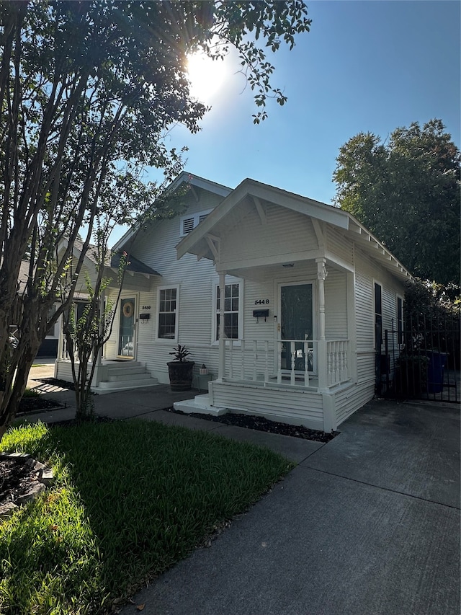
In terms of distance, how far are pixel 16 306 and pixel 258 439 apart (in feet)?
11.5

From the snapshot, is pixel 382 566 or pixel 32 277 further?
pixel 32 277

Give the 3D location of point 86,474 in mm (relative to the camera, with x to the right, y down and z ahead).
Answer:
(-1456, 1686, 3309)

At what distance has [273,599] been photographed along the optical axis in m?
1.90

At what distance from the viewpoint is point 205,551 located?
2.33 metres

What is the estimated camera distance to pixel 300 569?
215cm

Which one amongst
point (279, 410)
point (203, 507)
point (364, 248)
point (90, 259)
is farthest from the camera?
point (90, 259)

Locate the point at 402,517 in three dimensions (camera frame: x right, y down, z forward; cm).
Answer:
(146, 179, 278)

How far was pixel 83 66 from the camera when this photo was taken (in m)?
3.00

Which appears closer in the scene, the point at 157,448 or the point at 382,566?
the point at 382,566

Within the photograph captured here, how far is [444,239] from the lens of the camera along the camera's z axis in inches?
548

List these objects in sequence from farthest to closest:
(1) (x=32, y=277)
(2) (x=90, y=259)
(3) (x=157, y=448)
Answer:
(2) (x=90, y=259)
(3) (x=157, y=448)
(1) (x=32, y=277)

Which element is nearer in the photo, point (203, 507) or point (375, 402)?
point (203, 507)

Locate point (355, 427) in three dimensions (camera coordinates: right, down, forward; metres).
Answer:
(2.05, 1.97, 5.36)

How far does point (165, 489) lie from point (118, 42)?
4362mm

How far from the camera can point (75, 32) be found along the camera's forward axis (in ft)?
9.23

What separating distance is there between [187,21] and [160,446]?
15.1ft

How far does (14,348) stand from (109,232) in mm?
3310

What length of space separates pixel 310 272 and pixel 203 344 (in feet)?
12.6

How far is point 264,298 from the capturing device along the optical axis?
7957 millimetres

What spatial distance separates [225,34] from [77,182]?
8.40 feet

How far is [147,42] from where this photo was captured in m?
3.19

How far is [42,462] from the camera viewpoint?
3.66m
